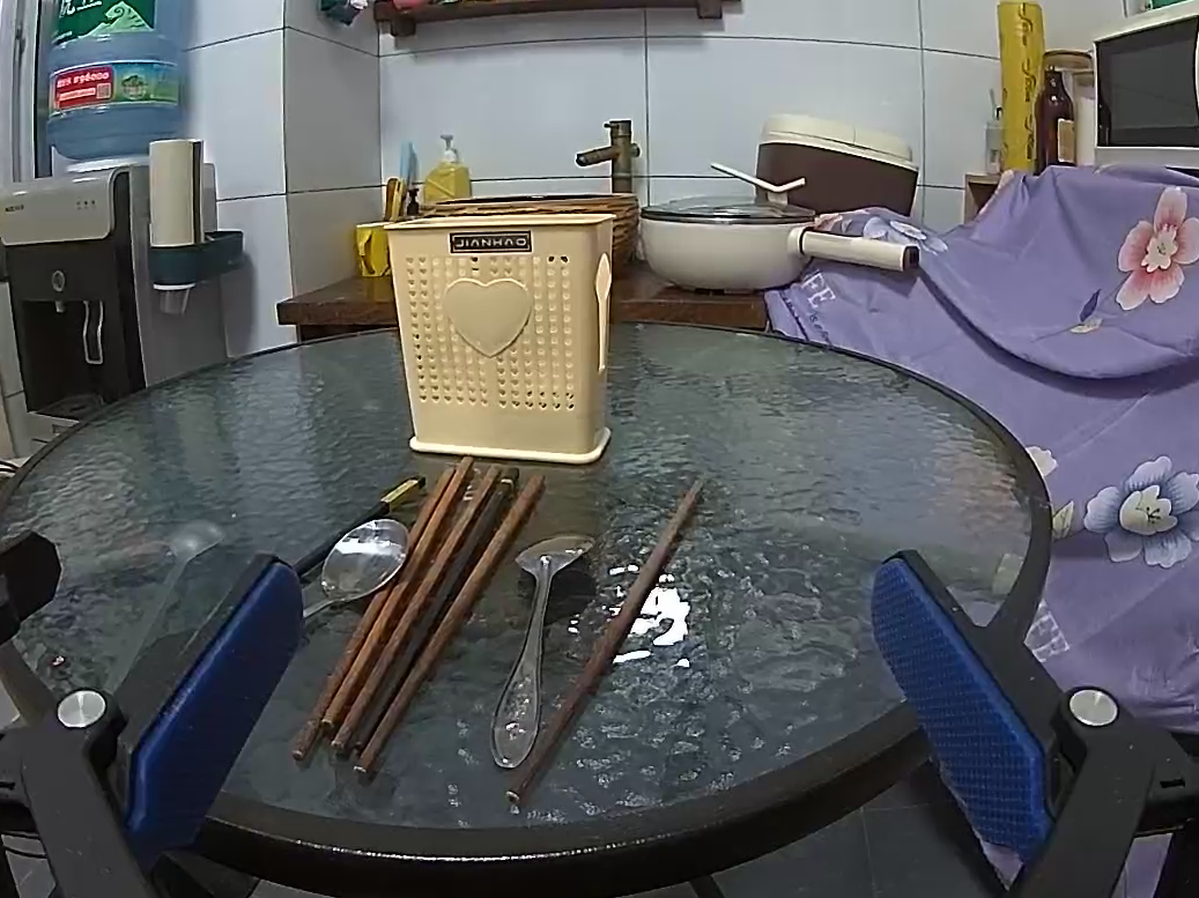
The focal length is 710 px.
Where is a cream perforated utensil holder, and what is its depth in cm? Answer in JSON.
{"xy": [503, 301], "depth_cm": 43.7}
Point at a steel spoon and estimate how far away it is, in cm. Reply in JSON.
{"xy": [516, 718], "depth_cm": 23.0}
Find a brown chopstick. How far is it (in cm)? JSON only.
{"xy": [613, 640], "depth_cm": 27.4}
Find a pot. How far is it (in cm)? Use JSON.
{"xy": [715, 243], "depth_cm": 101.3}
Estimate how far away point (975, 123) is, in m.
1.31
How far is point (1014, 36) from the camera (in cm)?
109.2
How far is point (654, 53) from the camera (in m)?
1.38
